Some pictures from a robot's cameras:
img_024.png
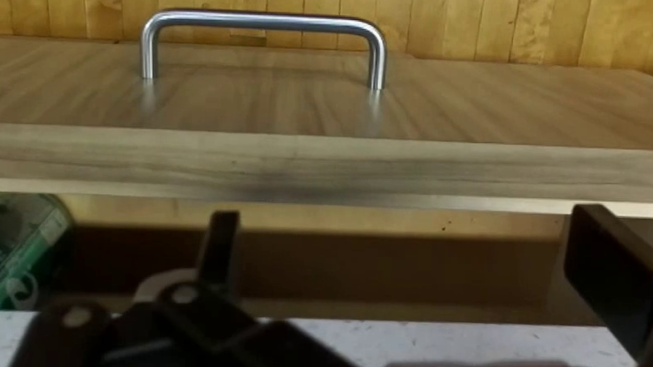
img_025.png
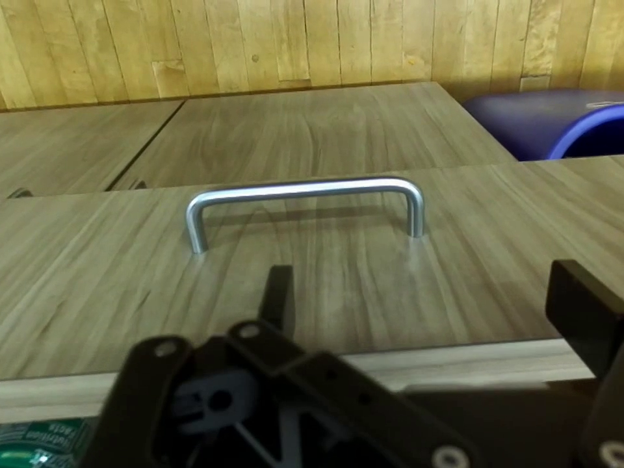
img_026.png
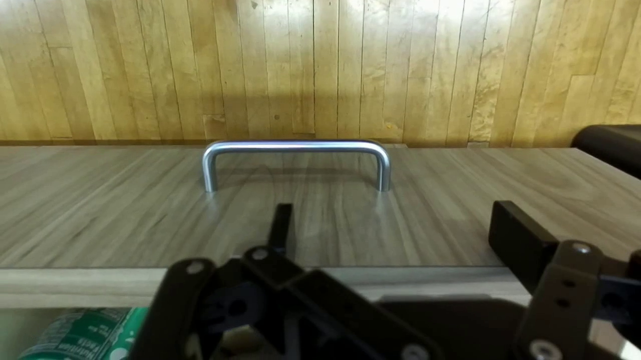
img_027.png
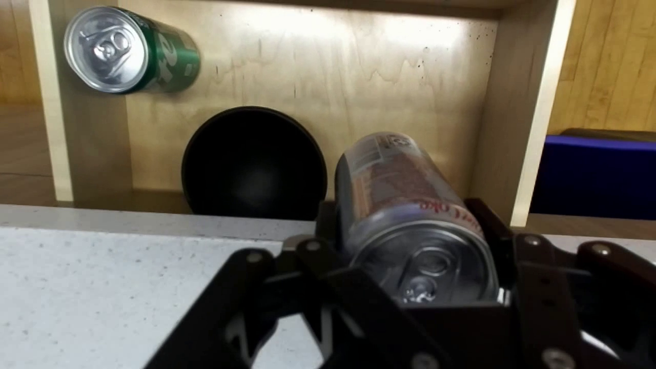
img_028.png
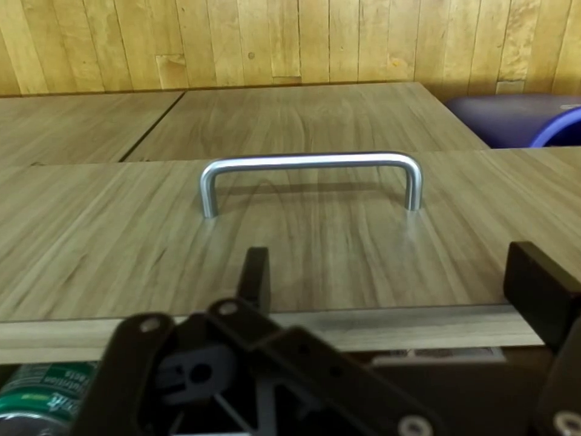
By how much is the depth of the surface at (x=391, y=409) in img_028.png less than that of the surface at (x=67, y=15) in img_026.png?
77 cm.
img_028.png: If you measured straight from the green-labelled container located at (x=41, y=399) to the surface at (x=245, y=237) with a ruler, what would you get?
11 cm.
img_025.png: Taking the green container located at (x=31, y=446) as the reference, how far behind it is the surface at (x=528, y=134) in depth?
32 cm.
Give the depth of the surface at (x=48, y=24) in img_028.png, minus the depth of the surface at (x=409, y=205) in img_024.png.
65 cm.
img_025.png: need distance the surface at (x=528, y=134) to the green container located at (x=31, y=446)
52 cm.
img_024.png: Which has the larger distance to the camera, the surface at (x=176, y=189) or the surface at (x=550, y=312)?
The surface at (x=550, y=312).
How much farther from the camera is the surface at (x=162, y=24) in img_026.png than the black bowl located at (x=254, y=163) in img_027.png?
51 cm.
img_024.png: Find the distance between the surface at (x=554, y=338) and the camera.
22 cm.
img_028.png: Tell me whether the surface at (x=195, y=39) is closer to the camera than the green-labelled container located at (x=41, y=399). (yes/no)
No.
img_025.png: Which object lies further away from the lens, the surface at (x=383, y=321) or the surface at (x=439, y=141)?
The surface at (x=439, y=141).
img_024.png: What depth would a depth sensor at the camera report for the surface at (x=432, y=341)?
21 cm.
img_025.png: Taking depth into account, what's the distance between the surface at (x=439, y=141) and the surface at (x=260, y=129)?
24 cm.
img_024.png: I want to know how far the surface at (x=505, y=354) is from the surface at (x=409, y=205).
6 cm.
